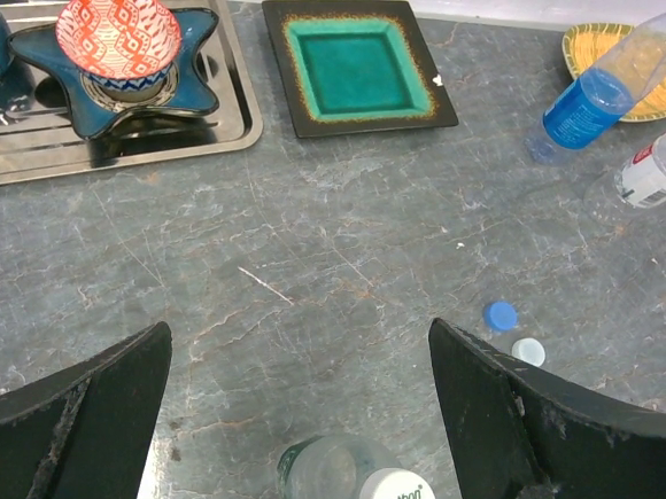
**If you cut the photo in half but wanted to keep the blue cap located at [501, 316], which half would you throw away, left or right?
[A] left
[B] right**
A

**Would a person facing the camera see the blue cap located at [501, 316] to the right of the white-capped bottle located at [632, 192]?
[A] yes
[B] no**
A

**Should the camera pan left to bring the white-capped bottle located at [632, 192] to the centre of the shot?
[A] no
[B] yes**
A

